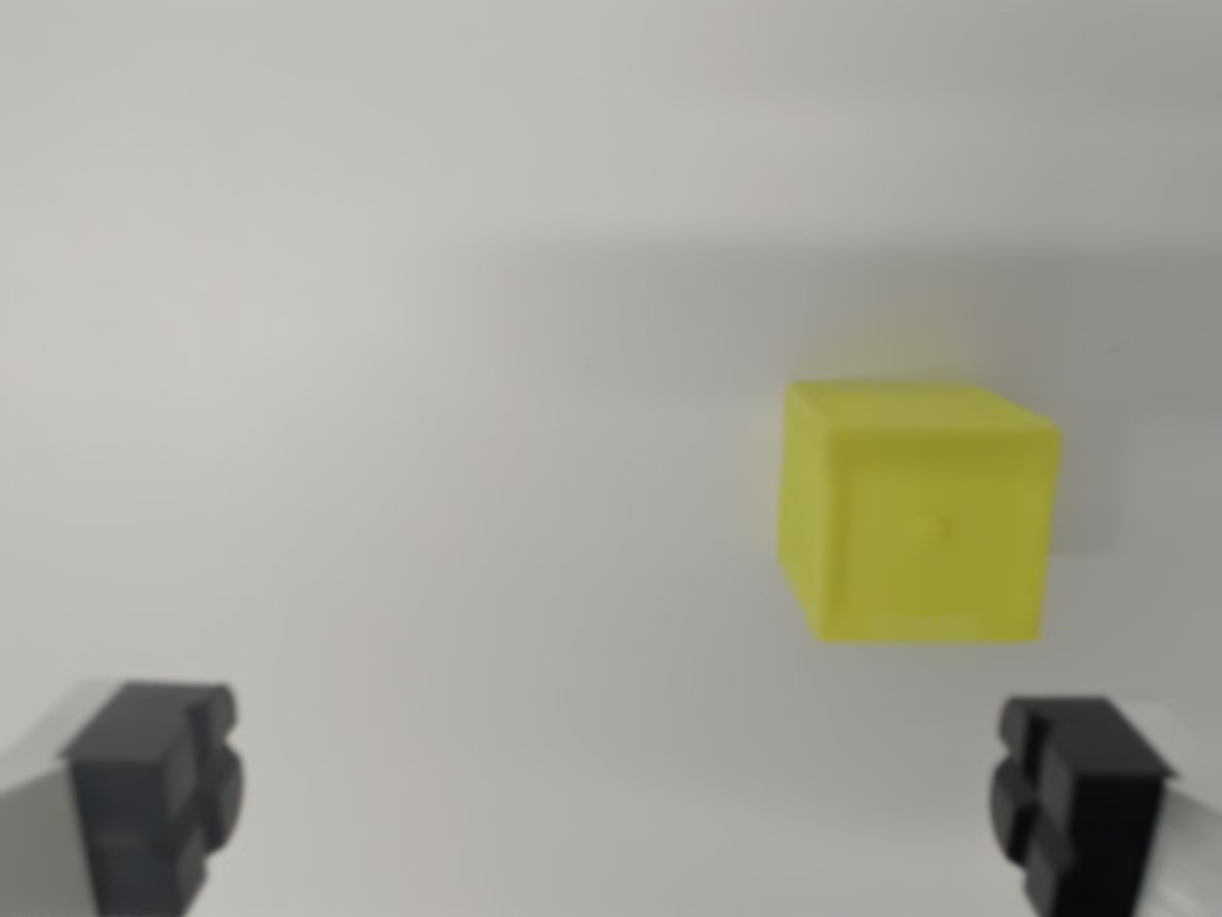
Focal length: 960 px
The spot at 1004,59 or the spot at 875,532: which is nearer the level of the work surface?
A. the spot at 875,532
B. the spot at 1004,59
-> B.
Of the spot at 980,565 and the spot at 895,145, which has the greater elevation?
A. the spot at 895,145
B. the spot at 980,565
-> B.
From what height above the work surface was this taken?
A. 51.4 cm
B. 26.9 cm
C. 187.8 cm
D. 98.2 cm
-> B.
